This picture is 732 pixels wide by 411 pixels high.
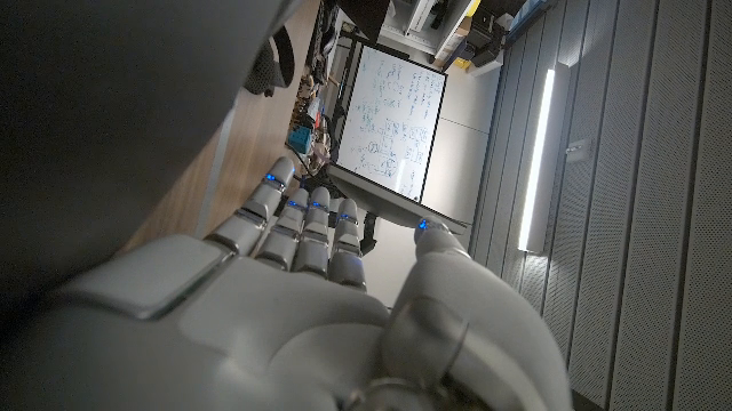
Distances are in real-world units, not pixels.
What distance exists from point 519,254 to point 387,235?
3.824 feet

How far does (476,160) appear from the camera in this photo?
2625mm

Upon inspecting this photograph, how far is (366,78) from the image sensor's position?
7.360 feet

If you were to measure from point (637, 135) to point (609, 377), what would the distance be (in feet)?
3.78

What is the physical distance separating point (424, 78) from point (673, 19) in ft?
4.84

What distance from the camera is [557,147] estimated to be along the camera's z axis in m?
1.77

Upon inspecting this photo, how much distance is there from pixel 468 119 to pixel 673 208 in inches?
68.06

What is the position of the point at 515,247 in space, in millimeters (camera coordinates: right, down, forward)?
(1170, 244, 2050)

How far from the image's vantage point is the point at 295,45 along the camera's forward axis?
42.7cm

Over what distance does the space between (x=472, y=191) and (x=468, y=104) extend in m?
0.82

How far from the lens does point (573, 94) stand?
5.634 ft

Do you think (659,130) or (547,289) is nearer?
(659,130)

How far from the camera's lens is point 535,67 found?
2118mm

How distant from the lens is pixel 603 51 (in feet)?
5.12

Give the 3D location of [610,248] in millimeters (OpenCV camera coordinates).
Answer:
(1298, 170, 1375)

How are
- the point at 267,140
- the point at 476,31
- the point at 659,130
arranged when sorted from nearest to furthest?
the point at 267,140 < the point at 659,130 < the point at 476,31

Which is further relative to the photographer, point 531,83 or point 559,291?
point 531,83

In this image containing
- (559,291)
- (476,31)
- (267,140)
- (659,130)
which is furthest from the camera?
(476,31)

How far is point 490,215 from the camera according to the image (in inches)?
95.28

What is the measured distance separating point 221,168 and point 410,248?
2.43 meters

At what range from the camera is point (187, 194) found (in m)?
0.21

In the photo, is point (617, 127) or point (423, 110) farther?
point (423, 110)

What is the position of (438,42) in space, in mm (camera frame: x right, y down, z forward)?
(616, -1434, 2292)
